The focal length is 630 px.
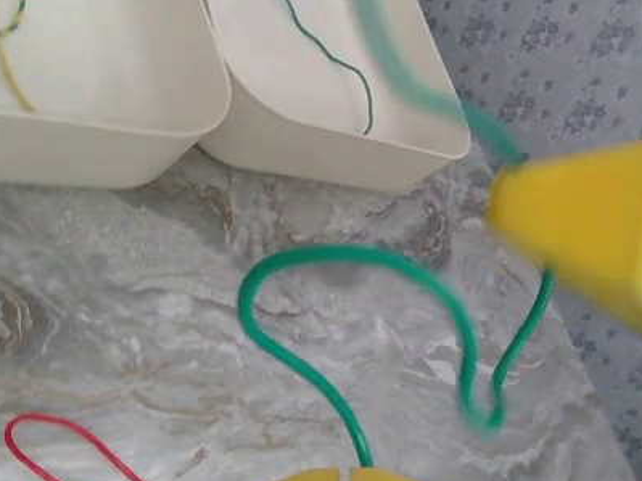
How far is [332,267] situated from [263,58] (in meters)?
0.19

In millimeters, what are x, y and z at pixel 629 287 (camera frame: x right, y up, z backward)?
(63, -10, -126)

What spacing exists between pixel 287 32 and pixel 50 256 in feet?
1.08

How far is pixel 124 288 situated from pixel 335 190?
216mm

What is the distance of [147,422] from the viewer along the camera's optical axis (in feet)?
1.09

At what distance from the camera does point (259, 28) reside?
0.56 meters

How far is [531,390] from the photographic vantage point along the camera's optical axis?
57.0 centimetres

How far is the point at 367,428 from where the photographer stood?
1.394 ft

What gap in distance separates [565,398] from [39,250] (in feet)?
1.60

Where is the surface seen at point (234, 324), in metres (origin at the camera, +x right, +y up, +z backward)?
(-0.055, -0.053, -0.397)

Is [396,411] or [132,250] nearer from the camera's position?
[132,250]

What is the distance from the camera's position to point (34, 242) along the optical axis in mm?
341

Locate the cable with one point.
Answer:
(295, 258)

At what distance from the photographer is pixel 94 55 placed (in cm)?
42.1

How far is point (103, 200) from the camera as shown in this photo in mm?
380

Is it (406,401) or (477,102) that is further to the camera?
(477,102)

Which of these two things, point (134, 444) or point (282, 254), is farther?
point (282, 254)

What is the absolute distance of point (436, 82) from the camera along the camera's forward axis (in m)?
0.57
